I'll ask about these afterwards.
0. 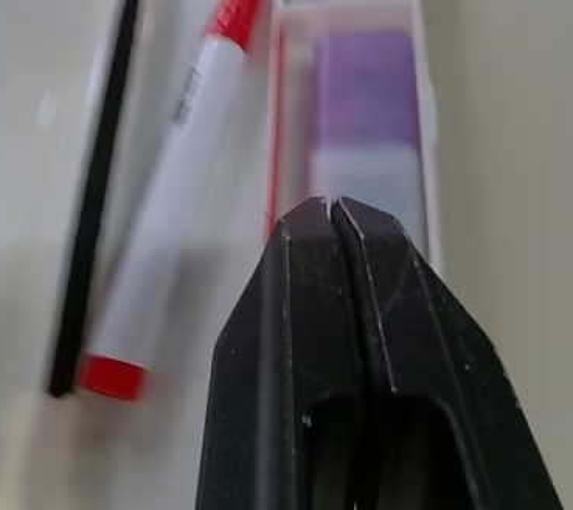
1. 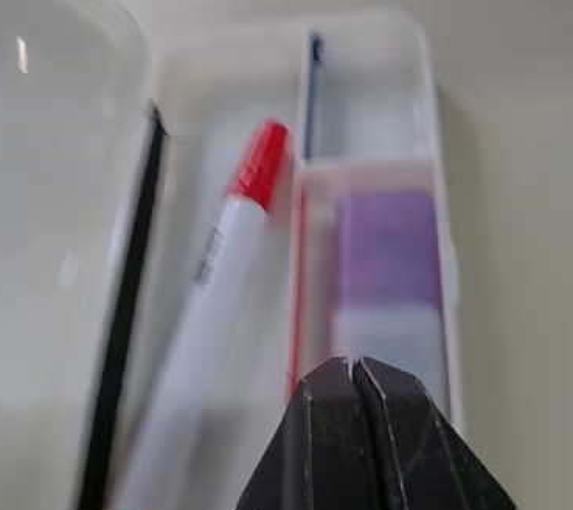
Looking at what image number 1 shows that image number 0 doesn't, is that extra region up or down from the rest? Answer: up
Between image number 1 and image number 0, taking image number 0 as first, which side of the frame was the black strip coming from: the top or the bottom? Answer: the top
